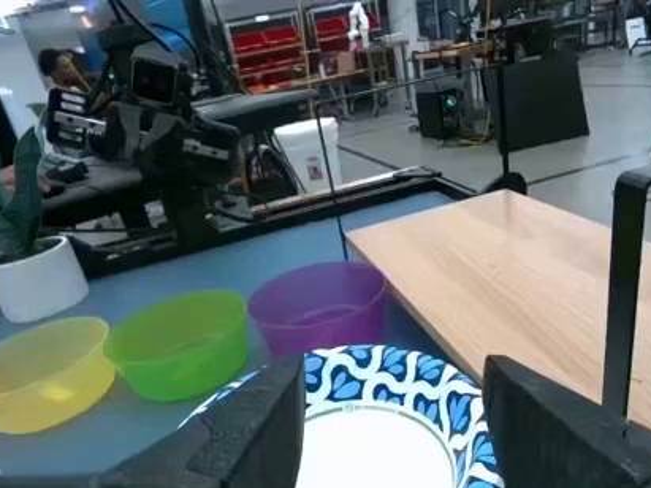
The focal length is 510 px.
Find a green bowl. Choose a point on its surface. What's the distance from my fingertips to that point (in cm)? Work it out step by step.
Where the fingertips would meet: pixel (397, 374), depth ~ 10.9 cm
Green bowl: pixel (168, 363), depth ~ 38.6 cm
Ahead = object depth - fingertip depth = 38.6 - 10.9 = 27.7 cm
Right of the fingertips ~ -14.7 cm
Down from the fingertips ~ 3.9 cm
Straight-line distance = sqrt(ahead**2 + right**2 + down**2) = sqrt(27.7**2 + (-14.7)**2 + 3.9**2) = 31.6 cm
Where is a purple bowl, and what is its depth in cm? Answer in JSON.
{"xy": [315, 308], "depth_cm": 50.6}
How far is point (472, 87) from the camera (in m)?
3.79
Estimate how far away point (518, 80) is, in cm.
350.7
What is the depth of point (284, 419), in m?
0.08
